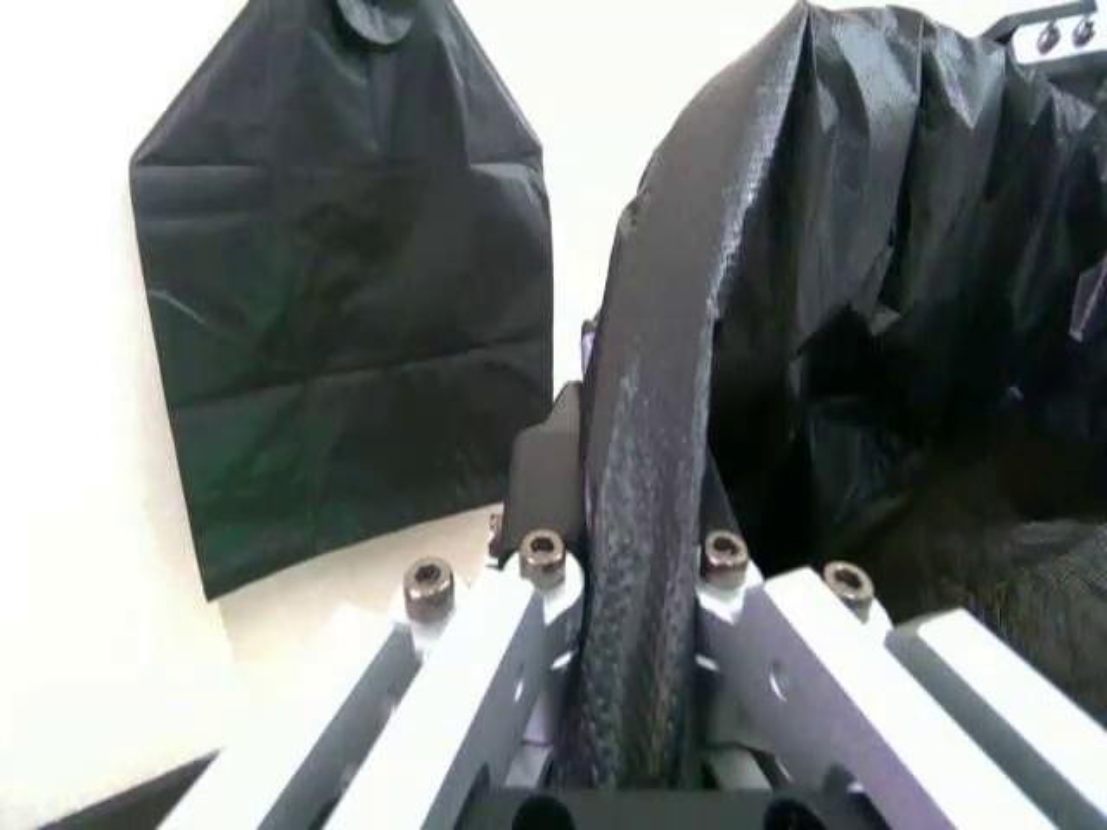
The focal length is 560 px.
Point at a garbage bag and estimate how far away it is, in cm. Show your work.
Location: (339, 191)
Opposite edges: (150, 313), (548, 240)
Span in the image = sqrt((548 - 150)^2 + (313 - 240)^2) = 405 px
Real span: about 30.1 cm
Depth = focal length * real span / span in the image = 560 * 30.1 / 405 = 41.6 cm
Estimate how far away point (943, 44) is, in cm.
15.6
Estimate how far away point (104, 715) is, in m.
0.455
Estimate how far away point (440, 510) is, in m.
0.515
